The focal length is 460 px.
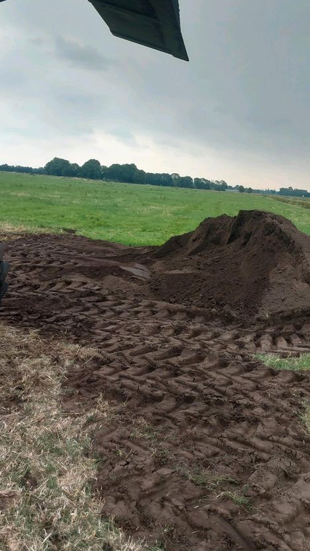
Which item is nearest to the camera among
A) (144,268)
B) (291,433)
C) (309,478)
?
(309,478)

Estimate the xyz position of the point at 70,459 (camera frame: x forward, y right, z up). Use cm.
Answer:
(315, -57, -124)

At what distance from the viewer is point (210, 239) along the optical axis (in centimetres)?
1099

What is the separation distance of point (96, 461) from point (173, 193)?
52.0 m

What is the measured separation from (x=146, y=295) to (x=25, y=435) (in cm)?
504

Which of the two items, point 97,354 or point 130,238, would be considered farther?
point 130,238

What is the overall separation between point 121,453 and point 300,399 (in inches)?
78.2

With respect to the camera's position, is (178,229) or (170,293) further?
(178,229)

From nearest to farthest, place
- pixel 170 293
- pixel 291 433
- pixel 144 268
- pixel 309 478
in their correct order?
pixel 309 478 → pixel 291 433 → pixel 170 293 → pixel 144 268

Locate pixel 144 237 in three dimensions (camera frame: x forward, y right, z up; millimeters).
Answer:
(15550, -357, 1293)

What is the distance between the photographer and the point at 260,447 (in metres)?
3.56

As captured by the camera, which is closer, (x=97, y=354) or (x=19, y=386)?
(x=19, y=386)

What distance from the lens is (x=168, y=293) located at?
8.50m

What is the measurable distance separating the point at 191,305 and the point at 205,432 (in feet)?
14.5

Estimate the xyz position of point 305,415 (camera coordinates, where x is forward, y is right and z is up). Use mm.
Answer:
(4109, 1321, -1227)

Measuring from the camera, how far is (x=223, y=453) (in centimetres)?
346

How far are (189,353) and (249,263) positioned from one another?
160 inches

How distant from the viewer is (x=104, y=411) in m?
3.87

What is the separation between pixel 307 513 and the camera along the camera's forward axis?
114 inches

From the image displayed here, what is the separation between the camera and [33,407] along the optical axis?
3824 mm

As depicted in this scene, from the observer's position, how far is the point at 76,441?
3366mm

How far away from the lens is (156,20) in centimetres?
324

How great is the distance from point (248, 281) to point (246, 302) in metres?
0.66
